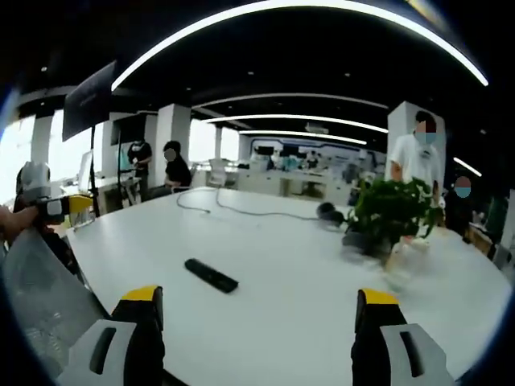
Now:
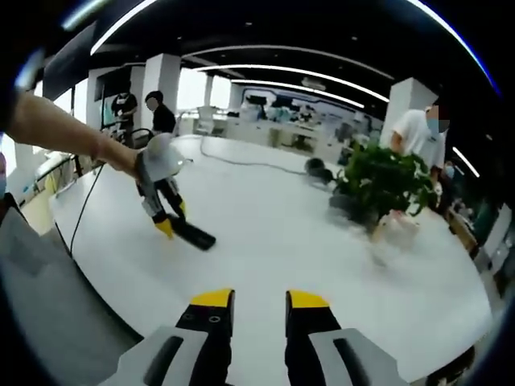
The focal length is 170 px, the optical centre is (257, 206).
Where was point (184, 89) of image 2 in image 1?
[195, 141]
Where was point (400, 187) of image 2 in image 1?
[408, 215]
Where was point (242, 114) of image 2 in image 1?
[252, 165]
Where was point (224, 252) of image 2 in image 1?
[246, 294]
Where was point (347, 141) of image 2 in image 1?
[355, 181]
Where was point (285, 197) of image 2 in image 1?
[300, 242]
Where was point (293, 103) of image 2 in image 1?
[299, 150]
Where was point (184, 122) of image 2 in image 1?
[198, 174]
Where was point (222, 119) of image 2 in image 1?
[233, 171]
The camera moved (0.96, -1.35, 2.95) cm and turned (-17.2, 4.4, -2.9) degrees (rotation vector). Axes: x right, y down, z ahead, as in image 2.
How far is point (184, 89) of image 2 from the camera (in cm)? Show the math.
In image 1: (195, 141)
Lens distortion: too large to triangulate
Depth ≈ 368.9 cm
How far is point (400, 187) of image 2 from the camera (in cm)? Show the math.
In image 1: (408, 215)
Lens distortion: too large to triangulate
Depth ≈ 37.2 cm
